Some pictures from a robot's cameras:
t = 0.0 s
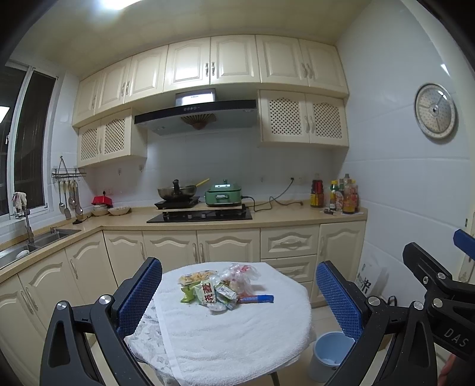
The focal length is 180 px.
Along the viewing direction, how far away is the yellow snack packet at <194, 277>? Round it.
62 cm.
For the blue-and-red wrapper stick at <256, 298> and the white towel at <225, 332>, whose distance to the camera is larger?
The blue-and-red wrapper stick.
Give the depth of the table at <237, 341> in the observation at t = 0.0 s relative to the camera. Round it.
35 cm.
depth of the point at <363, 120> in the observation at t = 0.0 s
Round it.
101 cm.
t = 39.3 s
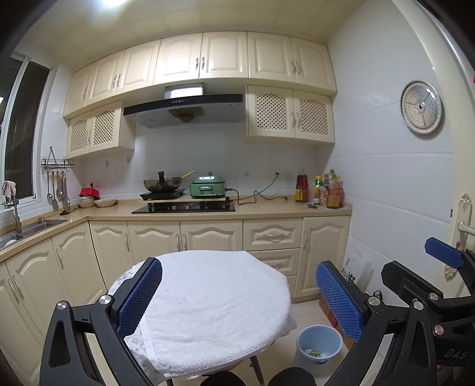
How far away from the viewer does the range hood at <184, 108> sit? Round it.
129 cm.
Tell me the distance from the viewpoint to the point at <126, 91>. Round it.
114 cm.
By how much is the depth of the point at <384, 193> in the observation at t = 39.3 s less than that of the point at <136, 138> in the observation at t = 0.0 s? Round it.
53 cm.
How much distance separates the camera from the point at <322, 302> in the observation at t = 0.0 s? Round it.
125 cm.
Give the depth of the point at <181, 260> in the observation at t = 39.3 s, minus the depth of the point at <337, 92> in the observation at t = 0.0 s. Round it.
-53 cm.
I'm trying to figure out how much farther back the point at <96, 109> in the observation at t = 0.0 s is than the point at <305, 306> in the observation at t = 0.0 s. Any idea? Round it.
66 cm.
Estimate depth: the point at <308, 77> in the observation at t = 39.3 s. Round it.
123 cm.
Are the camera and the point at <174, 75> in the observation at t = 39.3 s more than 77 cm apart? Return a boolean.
True
